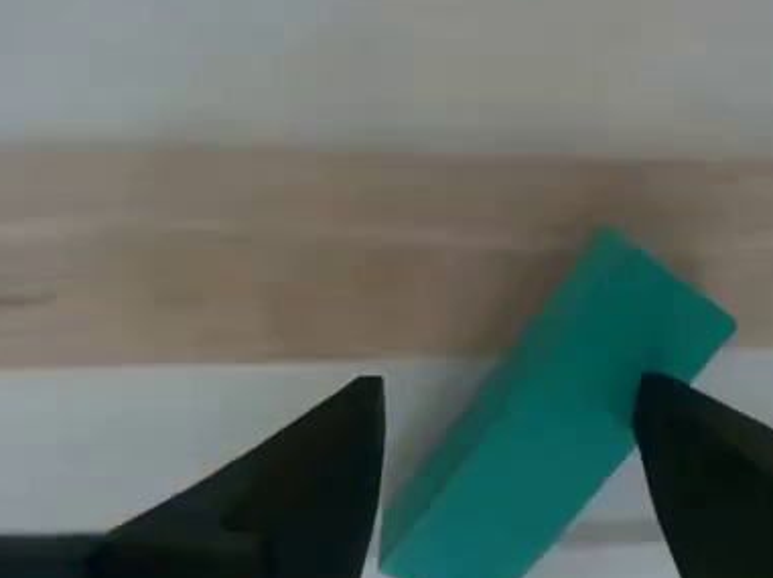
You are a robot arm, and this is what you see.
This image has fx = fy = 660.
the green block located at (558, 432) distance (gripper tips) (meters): 0.008
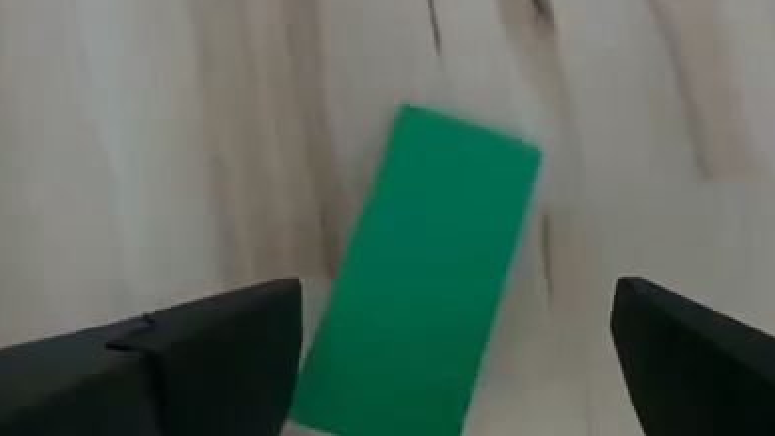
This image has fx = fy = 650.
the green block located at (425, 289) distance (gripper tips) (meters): 0.008
